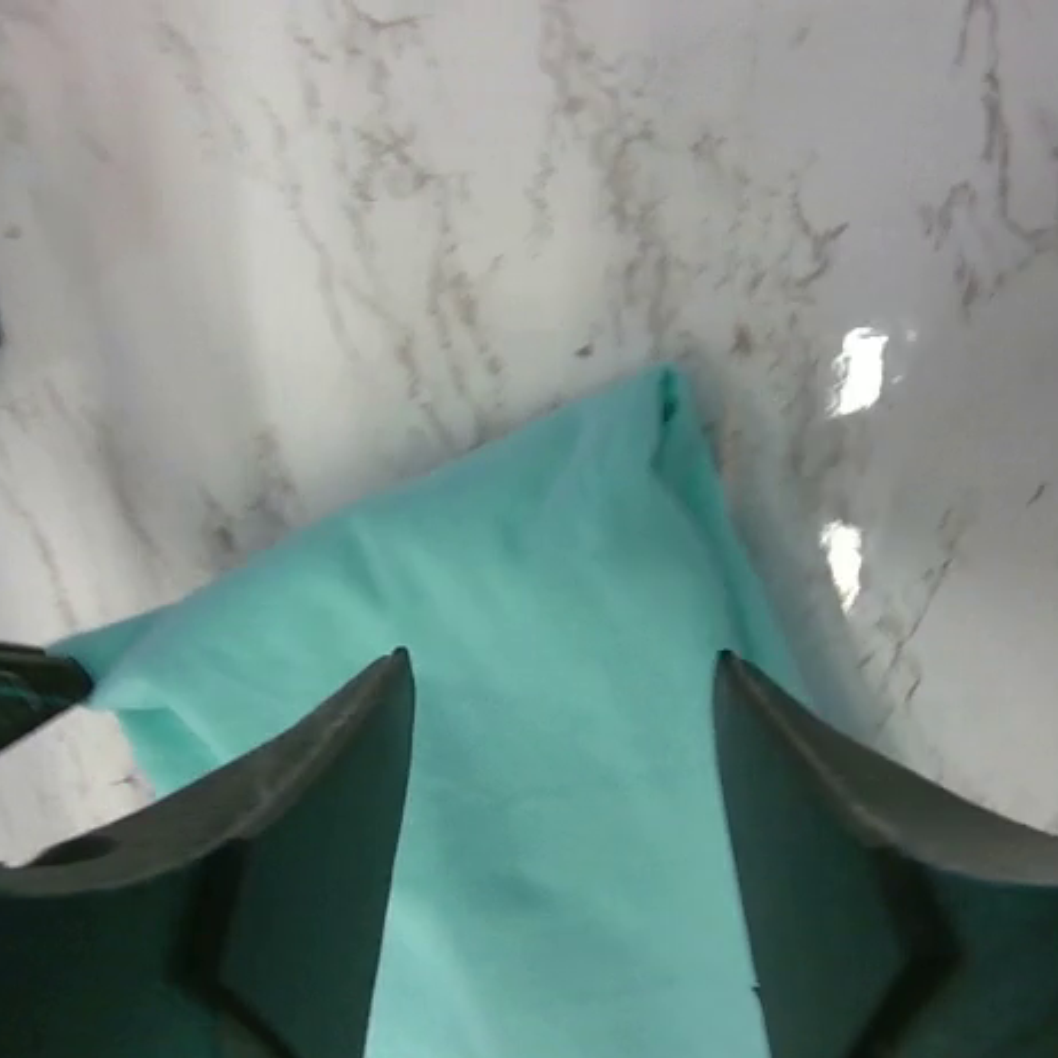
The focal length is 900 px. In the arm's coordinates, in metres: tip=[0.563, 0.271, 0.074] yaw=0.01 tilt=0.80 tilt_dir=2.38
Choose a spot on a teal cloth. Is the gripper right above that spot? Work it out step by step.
Teal cloth: at (564, 582)
Where the gripper would land: (668, 608)
Gap right in the image ≈ -0.022 m
Gap up in the image ≈ 0.002 m
Image right, in the arm's axes = (cos(yaw), sin(yaw)) = (cos(0.01), sin(0.01)) = (1.000, 0.010)
Image up, in the arm's axes = (-sin(yaw), cos(yaw)) = (-0.010, 1.000)
Move = gap right × image right + gap up × image up = -0.022 × (1.000, 0.010) + 0.002 × (-0.010, 1.000) = (-0.022, 0.002) m
Target = tip + move = (0.563, 0.271) + (-0.022, 0.002) = (0.541, 0.273) m
Length of the move = √((-0.022)² + 0.002²) = 0.022 m
Lined up (within 0.02 m)? 0.022 ≥ 0.02, so no
